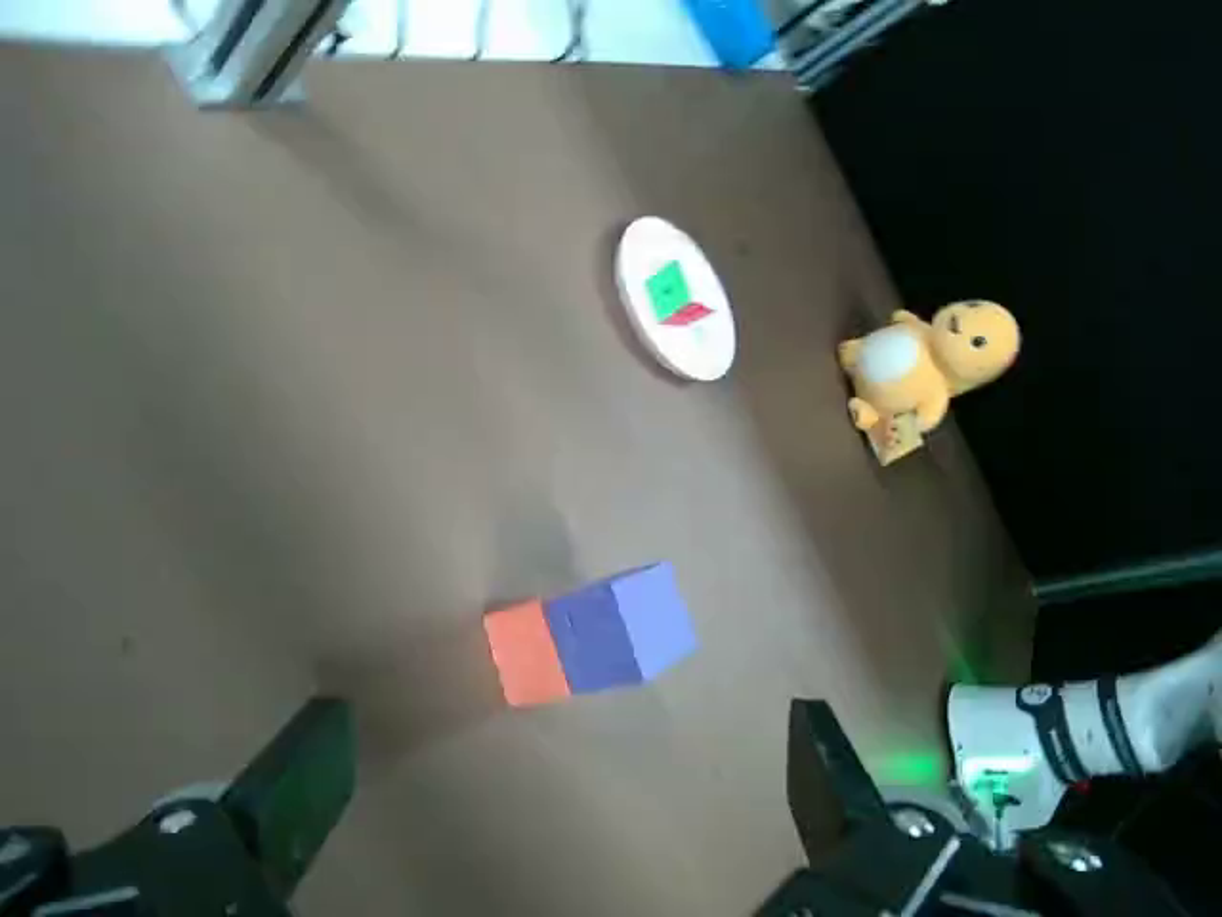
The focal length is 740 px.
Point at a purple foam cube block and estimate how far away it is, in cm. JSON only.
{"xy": [652, 606], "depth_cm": 44.0}
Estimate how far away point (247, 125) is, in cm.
47.7
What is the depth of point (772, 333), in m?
0.972
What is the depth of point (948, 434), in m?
1.426
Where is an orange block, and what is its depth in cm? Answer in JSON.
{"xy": [520, 635], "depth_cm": 47.6}
